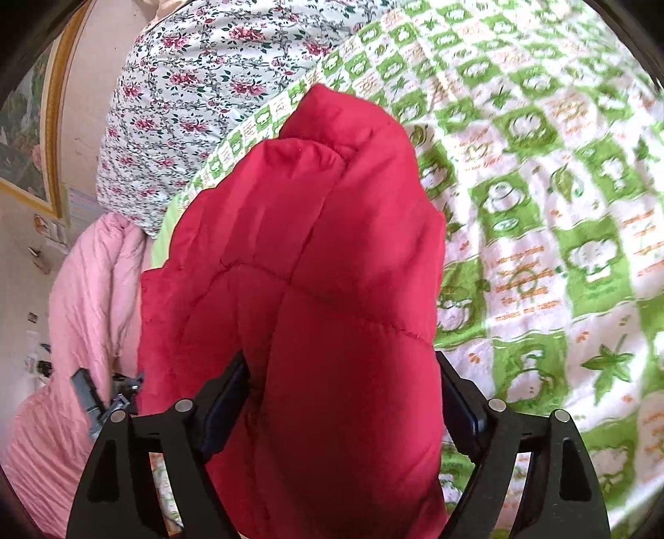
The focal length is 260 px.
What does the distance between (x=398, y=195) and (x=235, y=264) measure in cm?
8.9

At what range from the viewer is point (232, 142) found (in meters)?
0.416

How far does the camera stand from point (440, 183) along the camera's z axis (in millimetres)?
151

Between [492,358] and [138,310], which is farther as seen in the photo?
[138,310]

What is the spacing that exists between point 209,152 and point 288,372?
56.9 centimetres

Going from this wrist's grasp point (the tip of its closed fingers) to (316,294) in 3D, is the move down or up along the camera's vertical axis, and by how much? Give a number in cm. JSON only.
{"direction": "up", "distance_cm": 3.3}

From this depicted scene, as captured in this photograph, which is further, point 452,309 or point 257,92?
point 257,92

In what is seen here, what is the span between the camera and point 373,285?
7.3 cm

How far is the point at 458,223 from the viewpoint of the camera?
0.438 feet

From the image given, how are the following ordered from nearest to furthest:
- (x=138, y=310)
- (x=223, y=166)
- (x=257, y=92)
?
(x=257, y=92) → (x=223, y=166) → (x=138, y=310)

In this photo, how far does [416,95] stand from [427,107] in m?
0.027

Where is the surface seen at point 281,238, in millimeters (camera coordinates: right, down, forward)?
(-24, -19, 108)

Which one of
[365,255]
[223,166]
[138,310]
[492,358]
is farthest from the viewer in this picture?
[138,310]

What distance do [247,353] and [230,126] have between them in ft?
1.628

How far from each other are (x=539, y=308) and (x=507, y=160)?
0.092m

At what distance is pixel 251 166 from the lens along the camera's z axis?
0.503 ft

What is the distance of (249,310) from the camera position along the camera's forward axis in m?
0.109

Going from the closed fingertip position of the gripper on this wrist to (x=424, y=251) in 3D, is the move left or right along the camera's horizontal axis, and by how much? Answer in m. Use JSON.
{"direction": "right", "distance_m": 0.027}

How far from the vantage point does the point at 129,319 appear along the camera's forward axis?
646 millimetres

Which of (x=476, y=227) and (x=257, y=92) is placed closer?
(x=476, y=227)

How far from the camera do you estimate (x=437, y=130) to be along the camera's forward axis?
16.3 centimetres

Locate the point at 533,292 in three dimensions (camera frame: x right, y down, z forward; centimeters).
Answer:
(9.1, 0.4, 9.2)

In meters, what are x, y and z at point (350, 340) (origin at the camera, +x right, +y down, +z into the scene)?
(0.004, 0.017, 0.073)

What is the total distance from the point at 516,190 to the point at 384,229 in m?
0.097

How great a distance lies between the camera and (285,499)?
0.224 ft

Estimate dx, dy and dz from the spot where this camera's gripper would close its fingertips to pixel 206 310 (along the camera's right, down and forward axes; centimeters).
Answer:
(-7.7, -2.1, 0.7)

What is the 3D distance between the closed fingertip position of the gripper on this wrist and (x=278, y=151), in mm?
128
